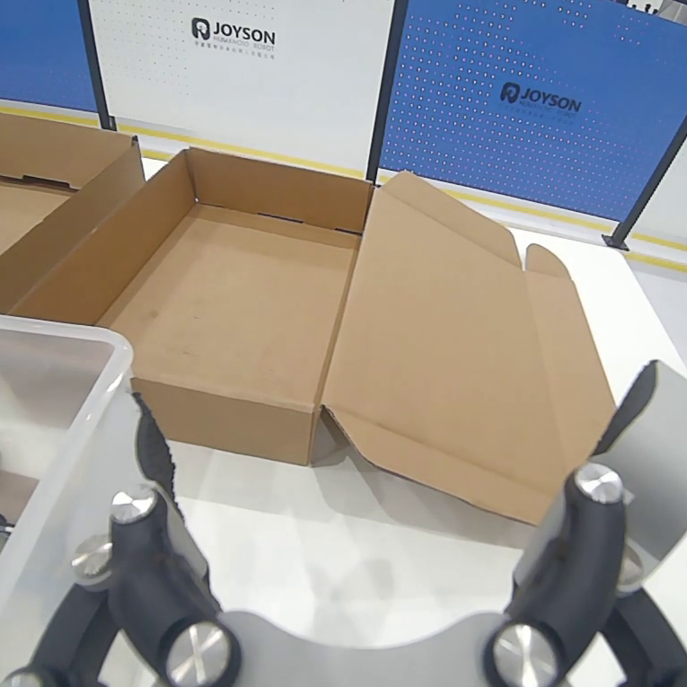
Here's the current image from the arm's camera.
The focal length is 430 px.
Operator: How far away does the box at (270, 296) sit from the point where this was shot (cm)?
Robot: Approx. 41.6 centimeters.
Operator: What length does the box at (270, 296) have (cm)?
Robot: Approx. 48.2 centimeters.
